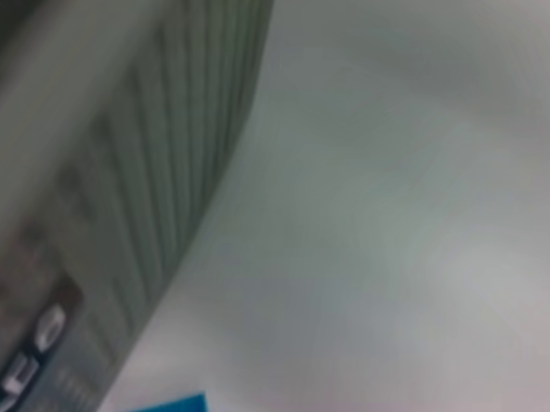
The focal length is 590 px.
Comparing the spot at <119, 369> with the spot at <421, 186>, the object at greater depth is the spot at <421, 186>.
Of the spot at <374, 369> and the spot at <511, 82>, the more distant from the viewpoint is the spot at <511, 82>.
Along the camera's viewing axis, the spot at <266, 262> is 237 millimetres out.
Along the camera's viewing axis, the spot at <377, 42> is 288 millimetres out.
In this image, the depth of the spot at <539, 310> is roughly 245 millimetres.
The actual distance between the spot at <539, 310> and the spot at <511, 82> is close to 112 millimetres.
